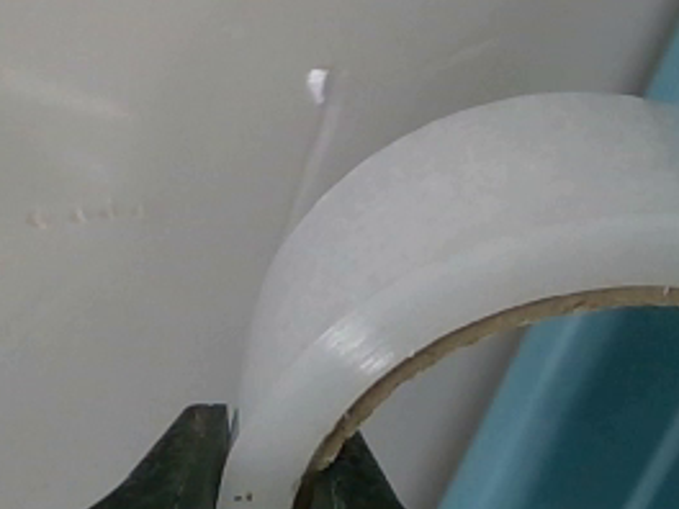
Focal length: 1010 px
Find the distance between point 142,21 and the camera. (in centimetres) Digits only.
17.3

Which is the more distant of point 14,86 and point 207,320?
point 207,320

What depth does the camera see point 315,129 at? (in centimetres) Digits only.
20.0

Compute the depth of point 525,204 in camera coordinates. (in centimetres) Digits only.
11.3

Depth reading at point 361,420? (in centimetres) Digits only.
11.4

